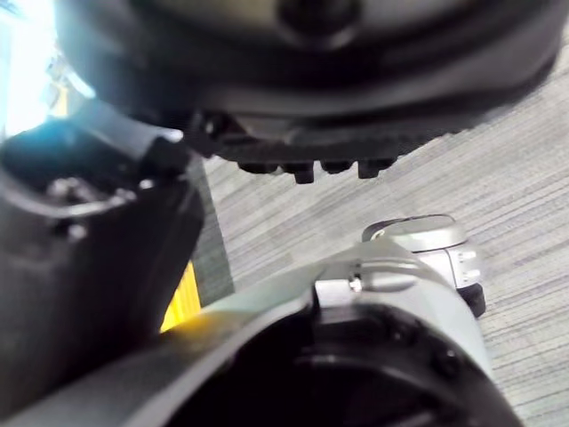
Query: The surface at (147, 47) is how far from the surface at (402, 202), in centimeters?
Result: around 66 centimeters
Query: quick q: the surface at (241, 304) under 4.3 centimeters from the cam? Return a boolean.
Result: false
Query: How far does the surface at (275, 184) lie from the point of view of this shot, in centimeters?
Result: around 79 centimeters
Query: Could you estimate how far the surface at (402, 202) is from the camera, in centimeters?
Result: around 64 centimeters
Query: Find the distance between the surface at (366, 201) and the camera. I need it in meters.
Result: around 0.67 meters
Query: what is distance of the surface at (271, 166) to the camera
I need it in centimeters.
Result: around 9 centimeters
